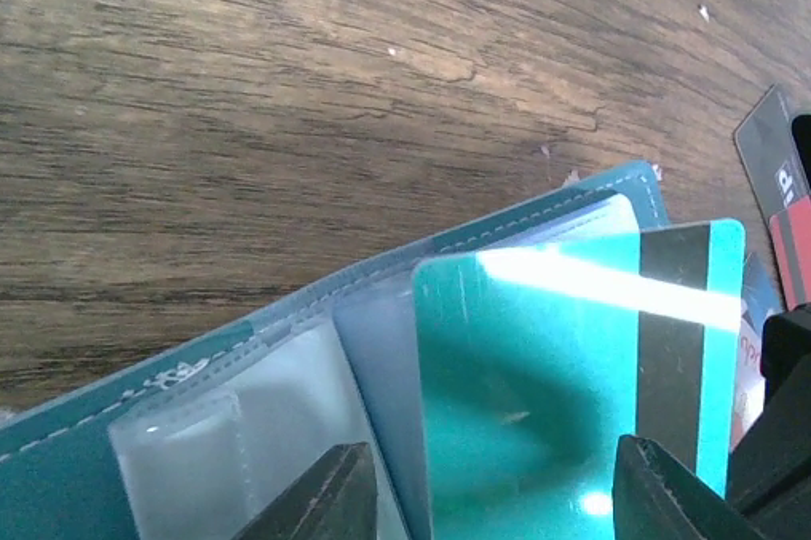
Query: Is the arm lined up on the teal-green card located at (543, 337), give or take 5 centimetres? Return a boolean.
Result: true
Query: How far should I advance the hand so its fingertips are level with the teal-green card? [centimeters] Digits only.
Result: 0.5
